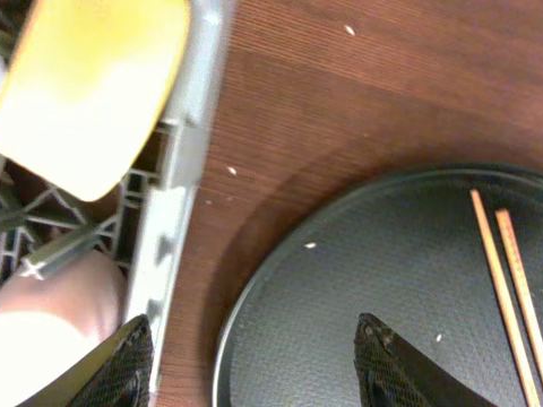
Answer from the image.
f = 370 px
From the viewpoint of this photo, point x=361, y=193 is 0.275 m away.
From the viewpoint of this photo, point x=163, y=198 is 0.168 m away.
From the viewpoint of this photo, point x=218, y=343 is 0.272 m away.
From the viewpoint of this photo, point x=459, y=197 is 0.285 m away.
From the viewpoint of this photo, point x=446, y=202 is 0.284 m away.
From the viewpoint of this photo, point x=196, y=26 is 0.183 m away.
The camera is separated from point x=214, y=319 by 0.284 m.
